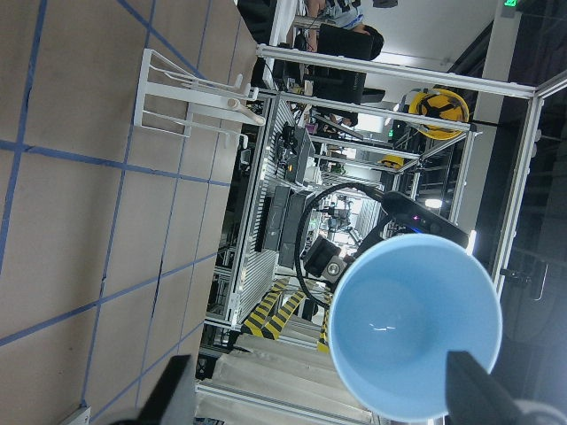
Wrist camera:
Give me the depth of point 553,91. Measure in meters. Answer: 1.173 meters
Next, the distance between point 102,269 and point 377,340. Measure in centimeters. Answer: 56.0 centimeters
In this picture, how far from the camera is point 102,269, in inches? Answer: 27.6 inches
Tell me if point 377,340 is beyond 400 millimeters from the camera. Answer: Nope
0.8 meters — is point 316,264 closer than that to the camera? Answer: Yep
